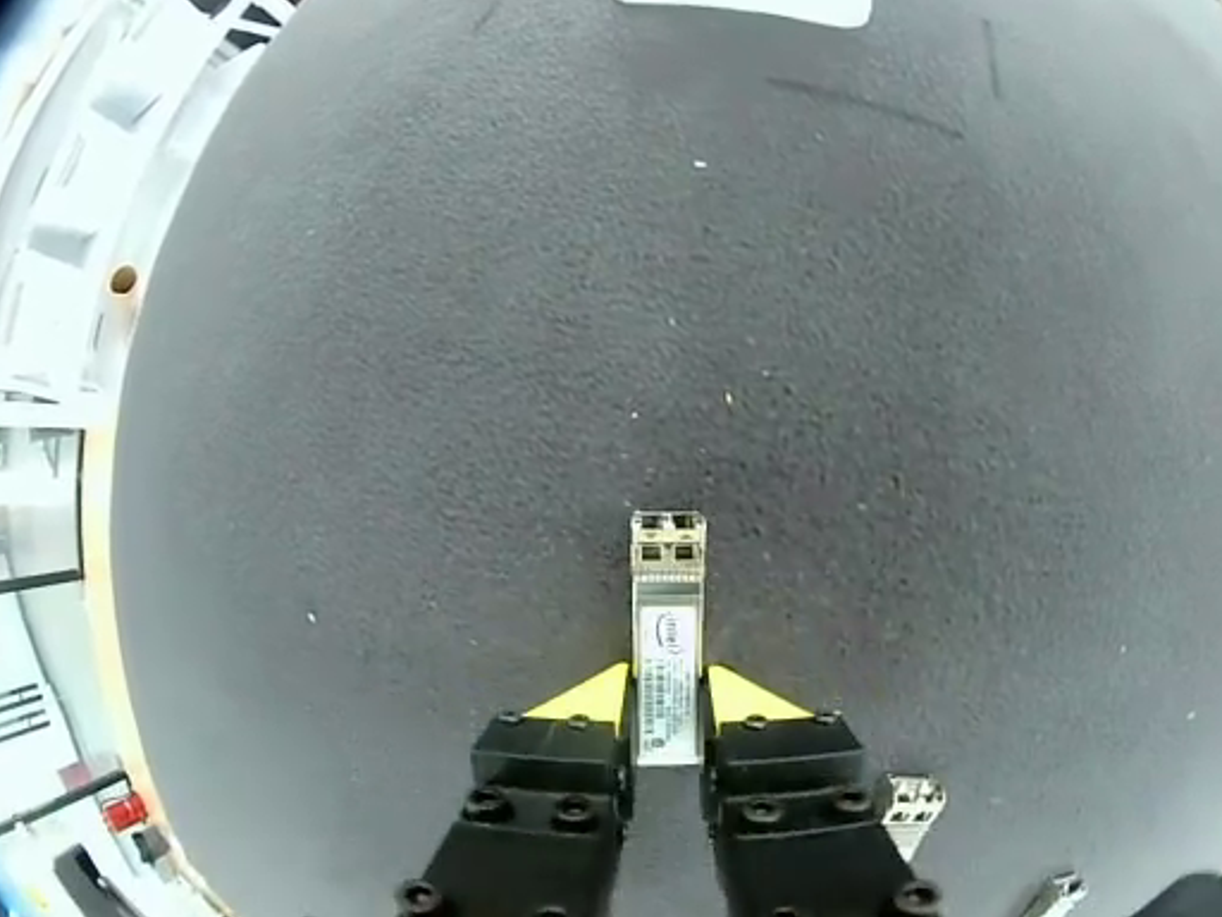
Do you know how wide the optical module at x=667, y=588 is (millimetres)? 15
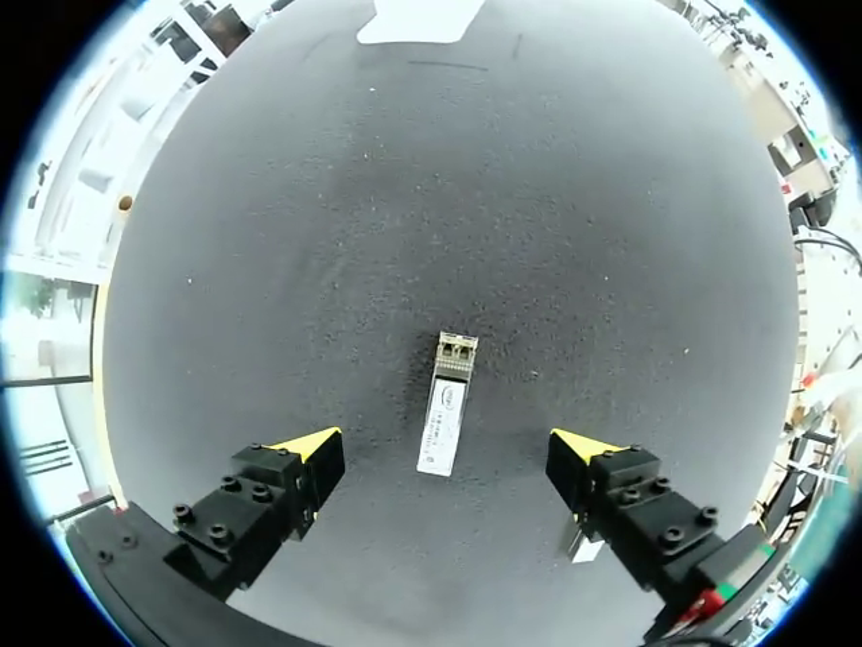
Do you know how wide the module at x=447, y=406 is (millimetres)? 14
